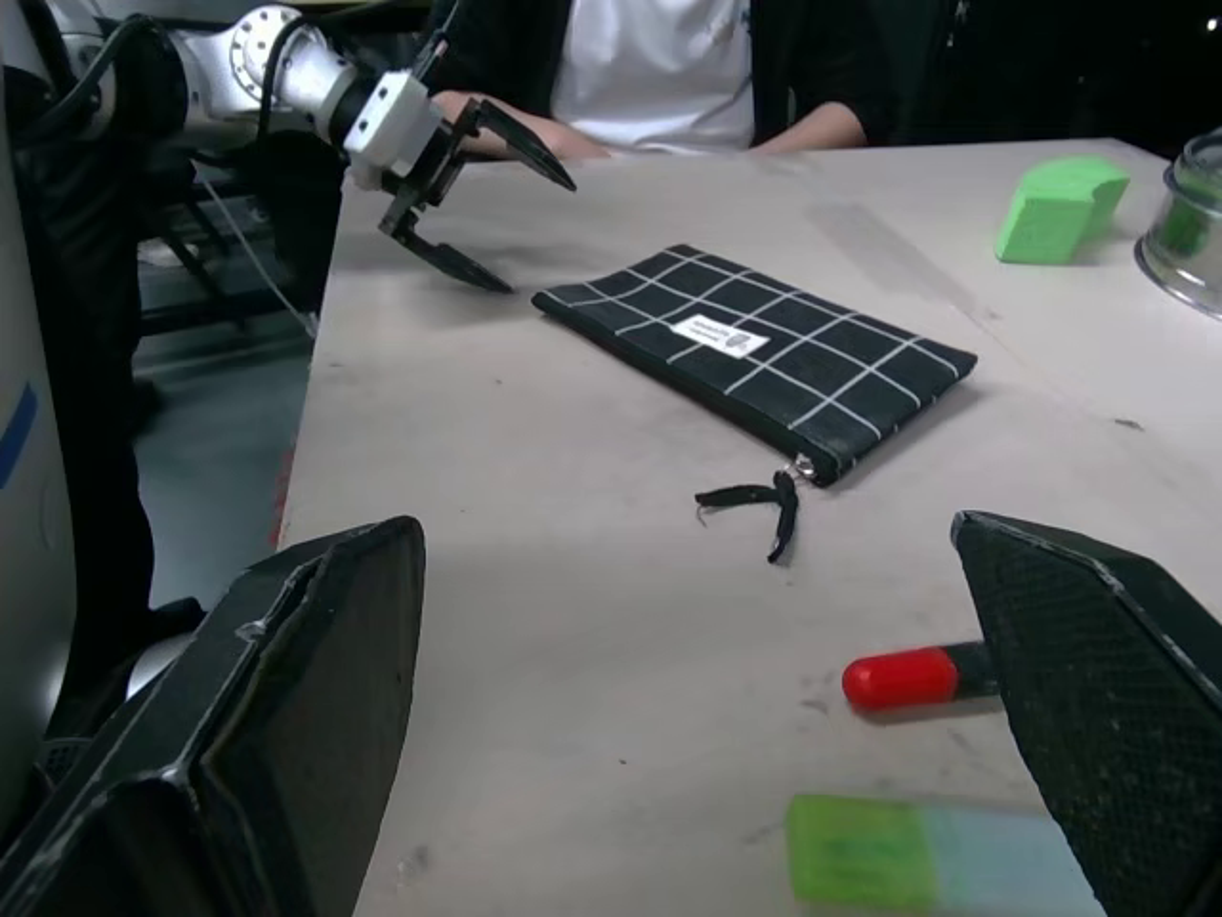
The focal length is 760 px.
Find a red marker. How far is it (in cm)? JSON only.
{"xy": [936, 673], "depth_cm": 23.7}
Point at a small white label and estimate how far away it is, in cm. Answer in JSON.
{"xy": [728, 339], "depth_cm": 39.6}
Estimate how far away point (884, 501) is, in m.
0.32
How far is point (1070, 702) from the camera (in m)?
0.08
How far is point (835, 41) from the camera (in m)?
0.92
